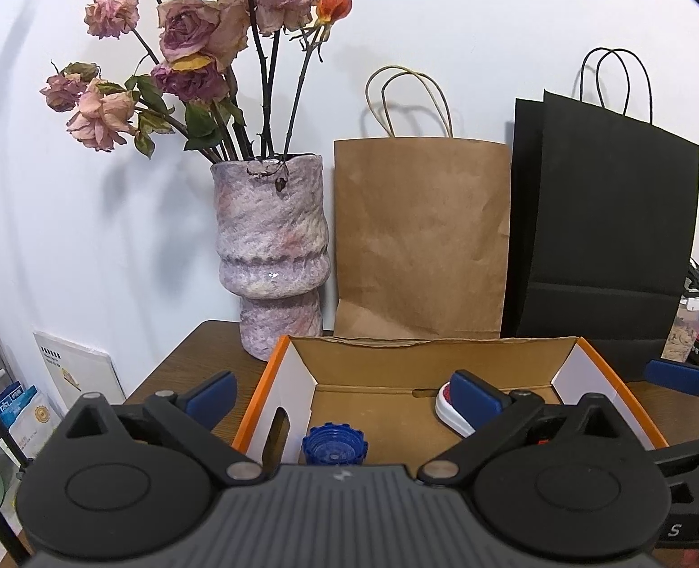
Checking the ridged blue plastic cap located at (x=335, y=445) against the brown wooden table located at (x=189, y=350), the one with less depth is the ridged blue plastic cap.
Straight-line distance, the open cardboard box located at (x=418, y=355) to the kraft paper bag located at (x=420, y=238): 0.13 m.
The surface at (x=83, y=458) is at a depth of 0.05 m.
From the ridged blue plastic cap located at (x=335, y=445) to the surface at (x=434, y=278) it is 0.21 m.
